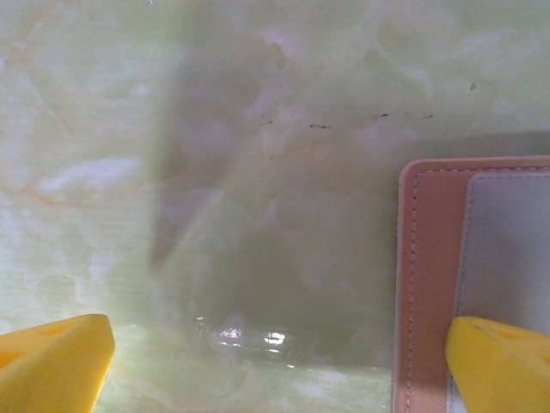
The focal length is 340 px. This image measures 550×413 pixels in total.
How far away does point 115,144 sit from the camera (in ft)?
0.311

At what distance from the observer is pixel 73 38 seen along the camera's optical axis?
0.091 metres

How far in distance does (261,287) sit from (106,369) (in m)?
0.047

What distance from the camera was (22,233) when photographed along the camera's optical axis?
0.329 feet

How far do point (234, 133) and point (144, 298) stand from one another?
56 mm

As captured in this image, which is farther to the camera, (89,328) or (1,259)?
(1,259)

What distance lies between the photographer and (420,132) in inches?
3.53

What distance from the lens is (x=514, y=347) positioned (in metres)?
0.070

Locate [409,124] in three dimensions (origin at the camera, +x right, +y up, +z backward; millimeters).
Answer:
(36, 22, -90)

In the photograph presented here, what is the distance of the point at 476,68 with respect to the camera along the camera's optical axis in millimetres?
87

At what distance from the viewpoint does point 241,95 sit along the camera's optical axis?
91 mm

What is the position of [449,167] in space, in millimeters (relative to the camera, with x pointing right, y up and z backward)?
(45, 10, -87)

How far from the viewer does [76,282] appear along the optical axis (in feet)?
0.333

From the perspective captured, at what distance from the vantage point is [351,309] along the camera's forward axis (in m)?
0.098

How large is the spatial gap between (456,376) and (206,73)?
104mm

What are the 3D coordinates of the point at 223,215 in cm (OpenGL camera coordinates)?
(-1.5, -0.3, -9.6)

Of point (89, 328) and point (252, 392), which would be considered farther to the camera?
point (252, 392)

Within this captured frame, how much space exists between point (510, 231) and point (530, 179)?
0.047 ft

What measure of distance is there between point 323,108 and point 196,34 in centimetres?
3.9
